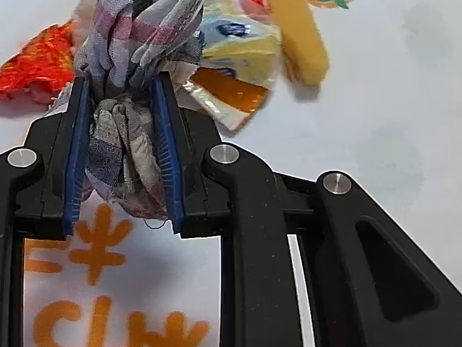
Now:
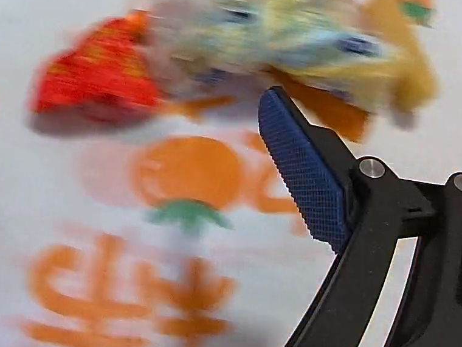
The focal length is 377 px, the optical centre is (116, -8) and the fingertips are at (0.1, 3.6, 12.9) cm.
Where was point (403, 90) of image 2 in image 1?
[297, 65]
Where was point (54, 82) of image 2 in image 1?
[3, 76]
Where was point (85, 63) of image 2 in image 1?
[24, 59]
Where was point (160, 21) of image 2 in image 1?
[79, 24]
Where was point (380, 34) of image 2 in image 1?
[266, 17]
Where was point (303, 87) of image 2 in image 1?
[201, 68]
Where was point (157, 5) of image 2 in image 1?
[77, 12]
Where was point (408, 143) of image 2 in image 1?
[305, 115]
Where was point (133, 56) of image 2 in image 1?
[62, 52]
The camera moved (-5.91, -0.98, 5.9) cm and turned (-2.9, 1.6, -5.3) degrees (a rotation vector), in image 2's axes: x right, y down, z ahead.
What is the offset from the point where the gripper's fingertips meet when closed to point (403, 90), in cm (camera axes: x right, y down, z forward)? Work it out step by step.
Same point in image 1: (297, 65)
Lens distortion: too large to triangulate
Depth by eye ~ 16.3 cm
Right of the camera ~ 16.5 cm
Down from the camera ~ 5.6 cm
Offset = (right, down, depth) - fingertips = (16.5, 5.6, 16.3) - (0.1, 3.6, 12.9) = (16.4, 2.0, 3.4) cm
Between the fingers? no
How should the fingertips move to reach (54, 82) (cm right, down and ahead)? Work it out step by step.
Same point in image 1: (3, 76)
Lens distortion: too large to triangulate
Depth by eye ~ 20.0 cm
Right of the camera ~ -3.4 cm
Down from the camera ~ 4.9 cm
Offset = (right, down, depth) - fingertips = (-3.4, 4.9, 20.0) - (0.1, 3.6, 12.9) = (-3.5, 1.3, 7.1) cm
Between the fingers? no
